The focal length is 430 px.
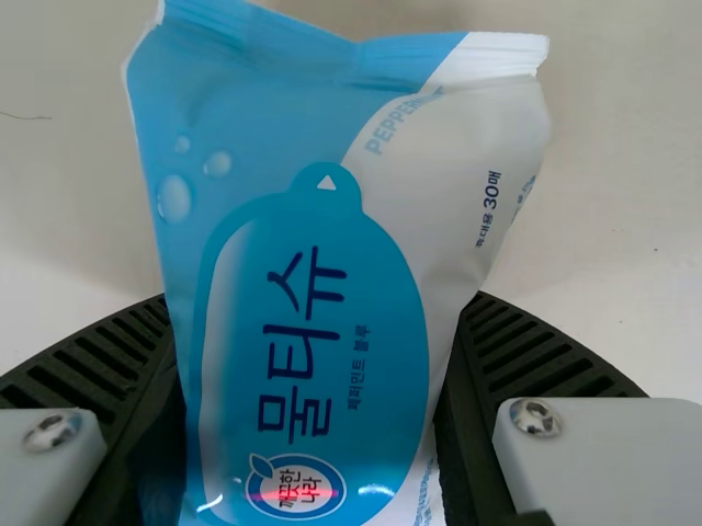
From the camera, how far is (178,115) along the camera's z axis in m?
0.074

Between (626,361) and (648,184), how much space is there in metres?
0.060

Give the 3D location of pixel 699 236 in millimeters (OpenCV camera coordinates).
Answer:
(109, -6, 133)

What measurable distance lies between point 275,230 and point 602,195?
0.104 metres

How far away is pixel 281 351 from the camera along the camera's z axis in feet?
0.261

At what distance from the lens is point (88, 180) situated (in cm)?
12.2

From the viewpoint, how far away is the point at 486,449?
0.224ft

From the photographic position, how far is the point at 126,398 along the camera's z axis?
7.6cm

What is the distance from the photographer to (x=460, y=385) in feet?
0.269

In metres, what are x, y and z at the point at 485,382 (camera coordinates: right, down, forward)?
(0.026, 0.024, 0.081)

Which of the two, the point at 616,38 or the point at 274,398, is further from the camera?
the point at 616,38

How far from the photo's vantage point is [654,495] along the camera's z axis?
5.3cm

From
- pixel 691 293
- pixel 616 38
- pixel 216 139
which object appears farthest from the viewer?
pixel 691 293

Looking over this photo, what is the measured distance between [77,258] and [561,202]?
5.79 inches

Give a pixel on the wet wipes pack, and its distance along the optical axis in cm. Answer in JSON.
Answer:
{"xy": [297, 236], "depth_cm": 7.7}

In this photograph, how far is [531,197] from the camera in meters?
0.128

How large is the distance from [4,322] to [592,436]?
0.528ft

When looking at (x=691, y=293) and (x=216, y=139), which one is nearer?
(x=216, y=139)
